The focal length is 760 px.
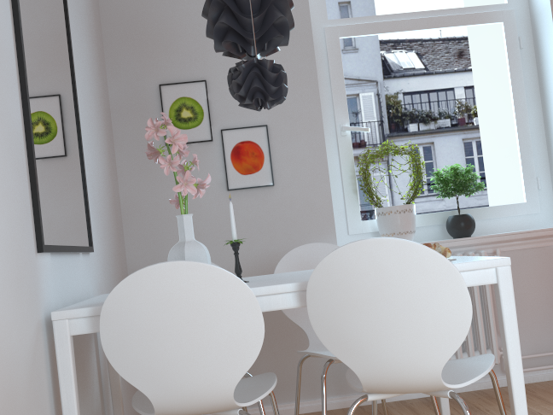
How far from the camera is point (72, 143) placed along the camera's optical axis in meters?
2.70

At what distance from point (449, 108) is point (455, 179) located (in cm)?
46

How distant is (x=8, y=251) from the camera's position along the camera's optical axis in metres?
1.78

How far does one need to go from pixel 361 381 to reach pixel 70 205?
1151mm

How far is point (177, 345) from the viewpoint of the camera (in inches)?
77.9

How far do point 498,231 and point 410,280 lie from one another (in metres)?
2.50

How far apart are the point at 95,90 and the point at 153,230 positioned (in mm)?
813

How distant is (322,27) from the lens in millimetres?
4228

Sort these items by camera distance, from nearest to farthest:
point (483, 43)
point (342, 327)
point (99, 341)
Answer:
point (342, 327) → point (99, 341) → point (483, 43)

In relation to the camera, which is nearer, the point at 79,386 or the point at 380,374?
the point at 380,374

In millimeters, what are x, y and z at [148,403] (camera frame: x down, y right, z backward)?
(581, -381, -2239)

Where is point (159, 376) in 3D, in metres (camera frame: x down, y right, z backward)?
(0.45, -0.31, -2.01)

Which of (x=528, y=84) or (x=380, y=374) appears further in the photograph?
(x=528, y=84)

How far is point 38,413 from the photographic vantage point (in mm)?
1890

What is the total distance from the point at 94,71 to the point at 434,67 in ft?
6.18

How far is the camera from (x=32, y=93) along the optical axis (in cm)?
217

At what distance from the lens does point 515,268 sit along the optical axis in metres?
4.03

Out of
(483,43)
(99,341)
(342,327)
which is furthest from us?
(483,43)

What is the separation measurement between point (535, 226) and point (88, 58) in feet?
8.43

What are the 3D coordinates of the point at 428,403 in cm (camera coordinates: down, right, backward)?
(99, 77, -379)

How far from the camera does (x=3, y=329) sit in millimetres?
1682

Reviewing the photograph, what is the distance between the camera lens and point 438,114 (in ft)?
13.9
